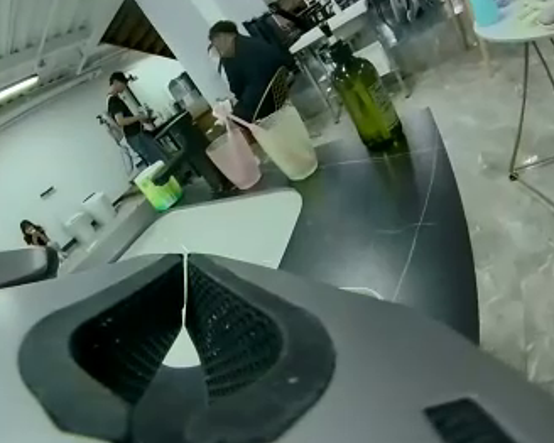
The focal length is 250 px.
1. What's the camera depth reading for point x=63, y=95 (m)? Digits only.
3.15
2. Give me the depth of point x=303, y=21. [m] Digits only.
2.78
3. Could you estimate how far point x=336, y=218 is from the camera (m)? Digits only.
0.31
